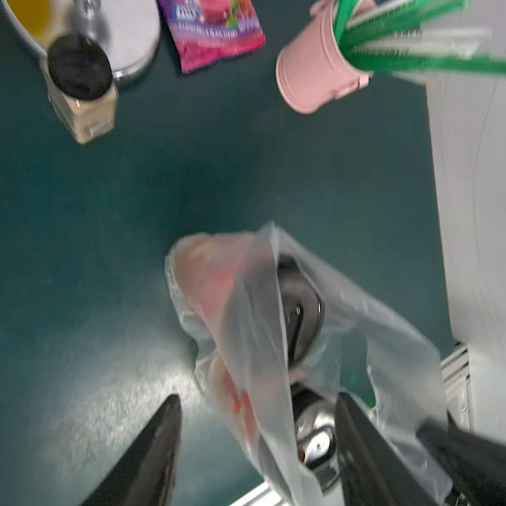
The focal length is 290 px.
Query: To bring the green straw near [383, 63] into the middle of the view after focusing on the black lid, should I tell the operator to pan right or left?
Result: right
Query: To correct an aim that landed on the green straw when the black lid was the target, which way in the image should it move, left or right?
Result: left
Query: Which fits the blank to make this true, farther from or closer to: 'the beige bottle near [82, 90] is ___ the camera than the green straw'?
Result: closer to
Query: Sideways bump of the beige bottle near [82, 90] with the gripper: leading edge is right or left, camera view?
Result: left
